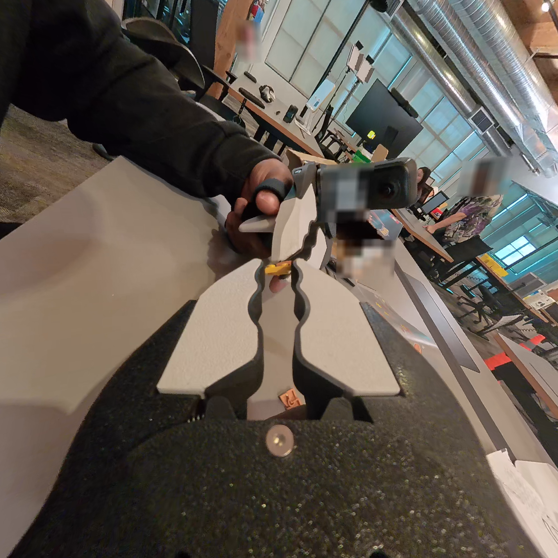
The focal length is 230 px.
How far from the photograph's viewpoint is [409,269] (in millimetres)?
667

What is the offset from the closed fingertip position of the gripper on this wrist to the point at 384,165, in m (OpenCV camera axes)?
(0.098, -0.095, 0.072)

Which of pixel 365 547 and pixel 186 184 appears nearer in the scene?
pixel 365 547

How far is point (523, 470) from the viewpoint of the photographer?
31.6 cm

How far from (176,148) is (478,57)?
20.213 ft

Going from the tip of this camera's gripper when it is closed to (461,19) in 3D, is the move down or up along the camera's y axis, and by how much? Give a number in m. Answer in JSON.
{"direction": "up", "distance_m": 3.807}

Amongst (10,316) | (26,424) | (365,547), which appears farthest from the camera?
(10,316)

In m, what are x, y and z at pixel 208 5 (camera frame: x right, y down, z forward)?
(-0.480, -1.863, 1.594)

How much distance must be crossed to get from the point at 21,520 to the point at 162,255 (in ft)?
0.563

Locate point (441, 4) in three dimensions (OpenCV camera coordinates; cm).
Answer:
(239.8, -405.9, 345.8)

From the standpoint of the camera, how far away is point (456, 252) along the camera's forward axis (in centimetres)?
276.5

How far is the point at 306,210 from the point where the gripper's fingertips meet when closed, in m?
0.066

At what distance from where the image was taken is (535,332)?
14.566 ft

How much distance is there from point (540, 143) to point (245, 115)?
591.8 cm

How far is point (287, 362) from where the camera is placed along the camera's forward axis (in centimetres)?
21.9

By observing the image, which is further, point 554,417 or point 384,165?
point 554,417

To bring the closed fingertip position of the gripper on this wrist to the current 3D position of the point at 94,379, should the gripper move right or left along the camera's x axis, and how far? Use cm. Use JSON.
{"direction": "left", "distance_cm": 10.6}

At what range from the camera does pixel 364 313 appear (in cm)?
8.9

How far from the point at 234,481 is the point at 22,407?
0.137 metres

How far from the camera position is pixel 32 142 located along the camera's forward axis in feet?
4.034

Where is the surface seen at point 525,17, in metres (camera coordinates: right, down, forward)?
(3.631, -3.858, 3.451)

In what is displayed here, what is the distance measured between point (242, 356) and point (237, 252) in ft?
0.723

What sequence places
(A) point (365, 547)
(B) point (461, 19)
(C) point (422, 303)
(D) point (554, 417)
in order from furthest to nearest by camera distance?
(B) point (461, 19) → (D) point (554, 417) → (C) point (422, 303) → (A) point (365, 547)

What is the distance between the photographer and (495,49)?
3.497 m

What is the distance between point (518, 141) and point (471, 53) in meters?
2.294

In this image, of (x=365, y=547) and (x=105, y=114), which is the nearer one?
(x=365, y=547)

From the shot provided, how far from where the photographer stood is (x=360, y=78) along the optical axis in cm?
404.2
